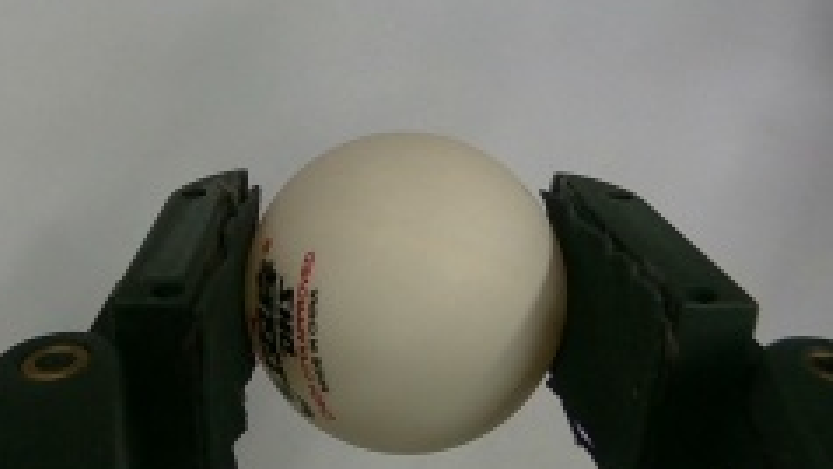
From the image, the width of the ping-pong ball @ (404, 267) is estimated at 0.033 m.
